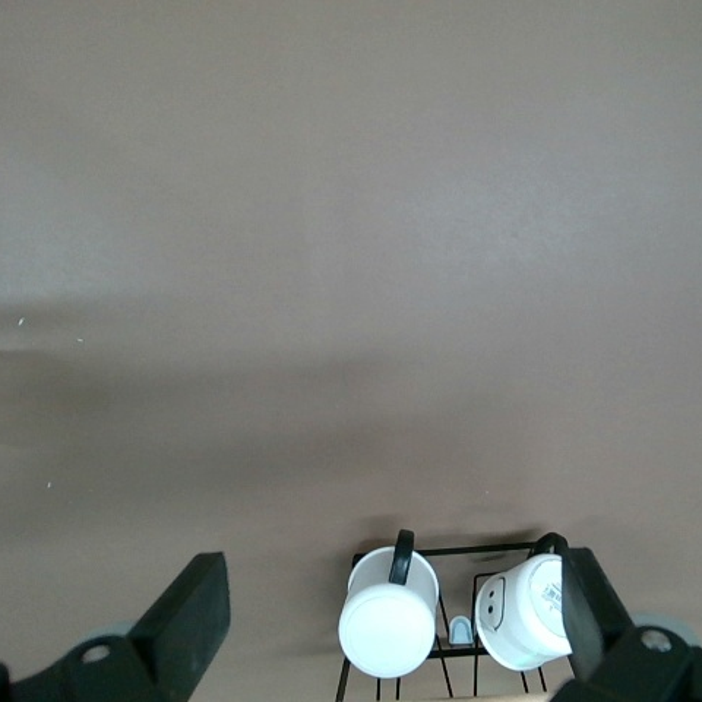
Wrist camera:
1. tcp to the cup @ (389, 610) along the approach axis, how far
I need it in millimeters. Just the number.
316
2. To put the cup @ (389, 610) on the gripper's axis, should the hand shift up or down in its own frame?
down
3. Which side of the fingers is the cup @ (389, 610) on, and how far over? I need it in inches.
1.0 to the left
